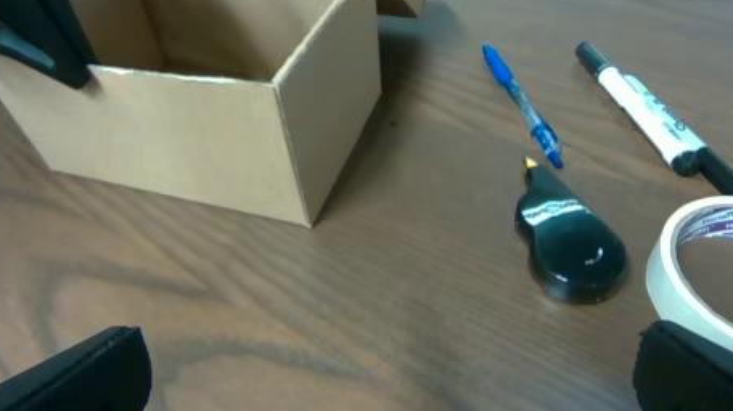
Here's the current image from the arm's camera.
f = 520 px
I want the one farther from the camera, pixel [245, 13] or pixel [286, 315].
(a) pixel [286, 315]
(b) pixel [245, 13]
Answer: b
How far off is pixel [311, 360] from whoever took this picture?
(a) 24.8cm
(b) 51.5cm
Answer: a
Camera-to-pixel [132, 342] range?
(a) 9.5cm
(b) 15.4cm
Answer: a
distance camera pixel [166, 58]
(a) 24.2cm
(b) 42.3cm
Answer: b
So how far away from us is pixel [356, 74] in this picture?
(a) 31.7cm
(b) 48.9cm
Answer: a
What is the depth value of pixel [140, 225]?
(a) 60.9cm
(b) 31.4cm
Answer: b
